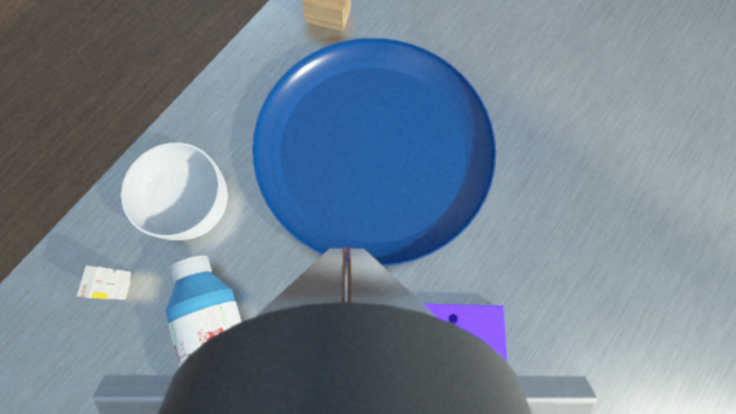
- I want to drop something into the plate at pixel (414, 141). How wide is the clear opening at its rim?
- 0.220 meters
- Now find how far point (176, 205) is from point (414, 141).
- 0.231 meters
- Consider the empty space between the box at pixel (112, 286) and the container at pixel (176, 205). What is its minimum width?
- 0.038 meters
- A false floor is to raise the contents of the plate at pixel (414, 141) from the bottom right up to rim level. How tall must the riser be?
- 0.017 meters
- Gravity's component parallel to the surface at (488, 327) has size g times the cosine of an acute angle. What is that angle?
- 90°
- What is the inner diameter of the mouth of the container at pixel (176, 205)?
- 0.081 meters
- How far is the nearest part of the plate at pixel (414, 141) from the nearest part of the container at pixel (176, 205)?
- 0.029 meters
